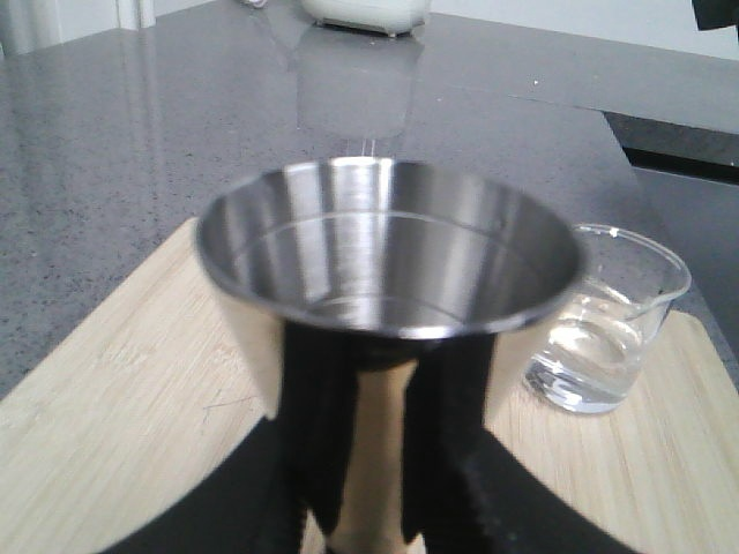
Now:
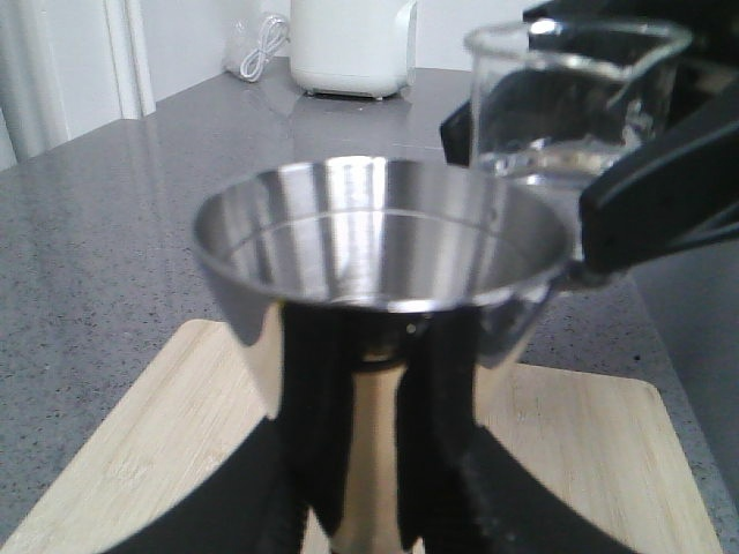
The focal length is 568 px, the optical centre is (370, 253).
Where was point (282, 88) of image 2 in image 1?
[289, 16]
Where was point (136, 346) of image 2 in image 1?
[134, 242]
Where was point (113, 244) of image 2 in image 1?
[108, 143]
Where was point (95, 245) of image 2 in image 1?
[88, 142]
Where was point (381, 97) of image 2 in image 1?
[394, 34]
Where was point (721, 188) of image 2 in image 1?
out of view
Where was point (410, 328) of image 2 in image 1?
moved
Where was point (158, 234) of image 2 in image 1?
[157, 139]
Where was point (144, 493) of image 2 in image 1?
[146, 380]
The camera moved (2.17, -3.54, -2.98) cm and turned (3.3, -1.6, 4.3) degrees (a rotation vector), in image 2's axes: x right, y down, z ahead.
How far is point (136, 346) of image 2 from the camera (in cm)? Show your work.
Match in image 1: (134, 242)
Lens distortion: small
With the camera's turn undone = (134, 242) rotated by (-3.3, 1.6, -4.3) degrees = (153, 292)
Parallax in y = 292 − 346 = -54 px
Pixels from centre = 292 − 253 = 39 px
Depth = (focal length × move down − pixels from centre × move ahead) / parallax = (568 × (-3.54) − 39 × (-2.98)) / (-54) = (-2010.72 − (-116.22)) / (-54) = -1894.5 / (-54) = 35.1 cm
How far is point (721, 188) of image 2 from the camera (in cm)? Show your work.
Match in image 1: out of view, so can't triangulate
Depth by eye ≈ 12.3 cm
